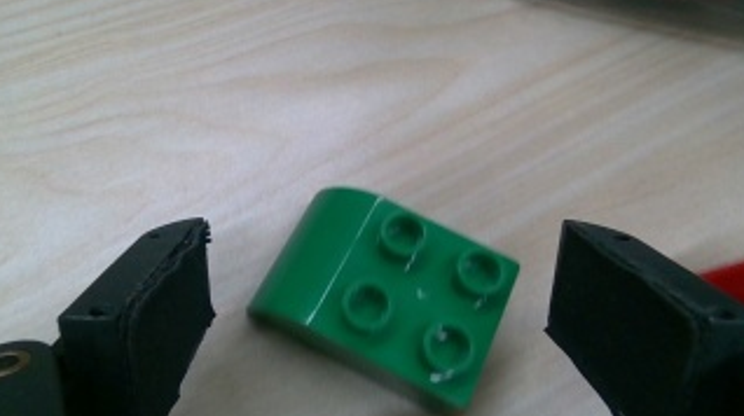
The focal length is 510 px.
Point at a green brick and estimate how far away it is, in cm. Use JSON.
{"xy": [387, 290], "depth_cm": 10.2}
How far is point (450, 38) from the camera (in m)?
0.152
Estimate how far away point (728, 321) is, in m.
0.062
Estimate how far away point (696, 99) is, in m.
0.147
